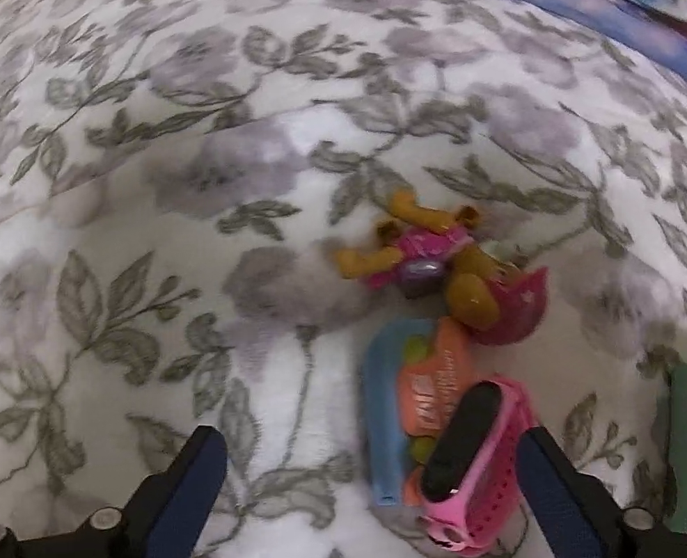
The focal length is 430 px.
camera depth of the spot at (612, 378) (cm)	16.9
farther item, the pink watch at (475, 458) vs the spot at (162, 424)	spot at (162, 424)
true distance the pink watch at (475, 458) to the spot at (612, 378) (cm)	9.8
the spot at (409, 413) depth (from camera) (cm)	14.5
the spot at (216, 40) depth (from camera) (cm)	24.7
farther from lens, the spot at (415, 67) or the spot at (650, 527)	spot at (415, 67)
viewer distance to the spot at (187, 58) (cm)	24.1
